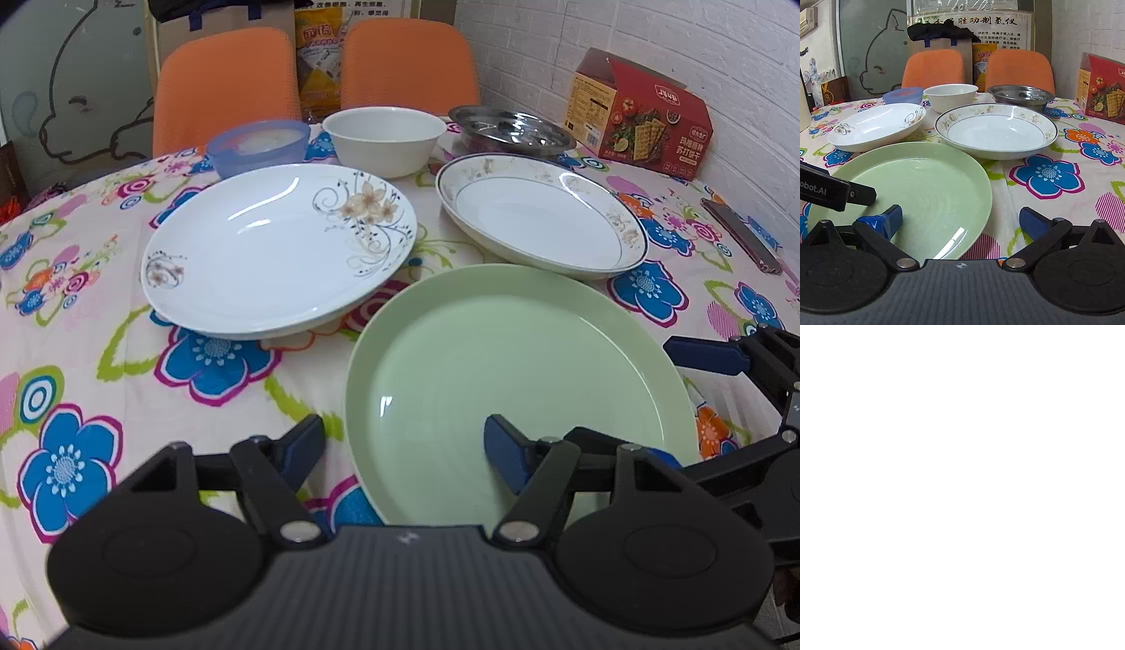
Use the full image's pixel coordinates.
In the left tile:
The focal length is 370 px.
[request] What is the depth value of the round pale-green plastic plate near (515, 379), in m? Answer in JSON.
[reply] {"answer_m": 0.191}
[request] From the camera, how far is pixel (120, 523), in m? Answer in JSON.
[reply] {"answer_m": 0.048}
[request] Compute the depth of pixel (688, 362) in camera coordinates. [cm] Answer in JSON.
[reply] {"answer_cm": 17.8}
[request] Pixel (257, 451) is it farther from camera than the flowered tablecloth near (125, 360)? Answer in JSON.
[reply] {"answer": false}
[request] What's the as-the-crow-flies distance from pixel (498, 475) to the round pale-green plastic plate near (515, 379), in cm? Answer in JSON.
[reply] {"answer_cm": 5.5}
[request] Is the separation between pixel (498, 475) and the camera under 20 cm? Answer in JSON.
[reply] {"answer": true}
